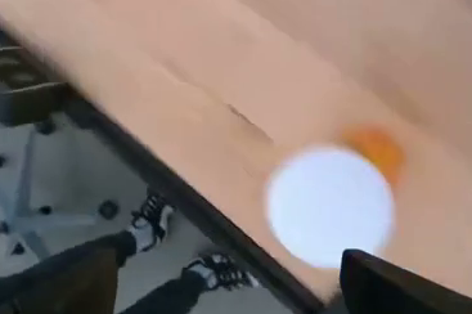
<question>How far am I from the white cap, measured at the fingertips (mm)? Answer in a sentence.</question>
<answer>Distance from the claw tips to the white cap is estimated at 54 mm.</answer>
